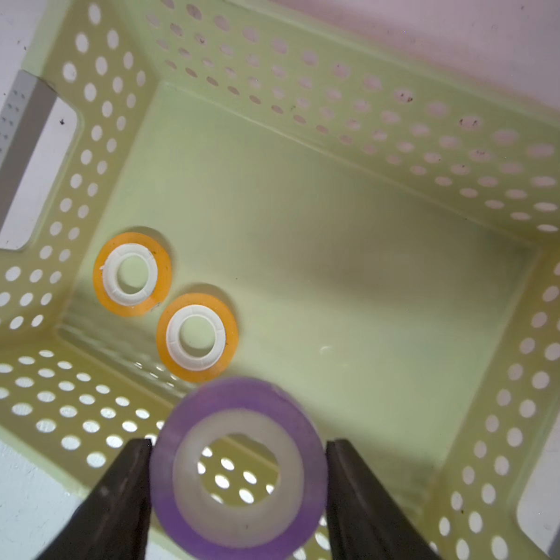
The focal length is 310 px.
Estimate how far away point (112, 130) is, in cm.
21.1
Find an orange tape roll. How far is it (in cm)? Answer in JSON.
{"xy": [130, 243], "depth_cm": 22.1}
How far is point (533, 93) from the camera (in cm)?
20.7
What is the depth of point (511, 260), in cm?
19.7
